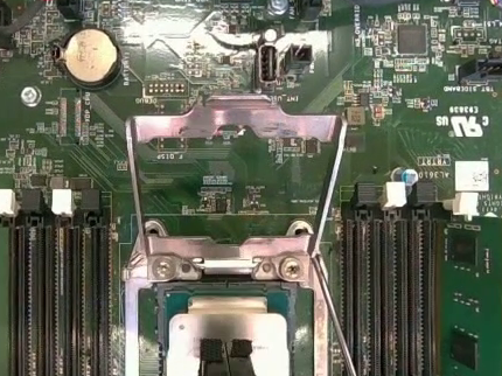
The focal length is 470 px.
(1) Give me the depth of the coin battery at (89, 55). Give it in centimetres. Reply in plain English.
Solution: The range from the camera to the coin battery at (89, 55) is 17.0 cm.
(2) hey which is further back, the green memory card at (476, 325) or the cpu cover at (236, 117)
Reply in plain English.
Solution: Between the green memory card at (476, 325) and the cpu cover at (236, 117), the object deeper in the scene is the green memory card.
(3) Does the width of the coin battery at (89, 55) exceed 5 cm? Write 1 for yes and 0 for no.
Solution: 0
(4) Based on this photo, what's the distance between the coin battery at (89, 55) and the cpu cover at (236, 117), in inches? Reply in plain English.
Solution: In the real scene, the coin battery at (89, 55) and the cpu cover at (236, 117) are separated by 2.9 in, point to point.
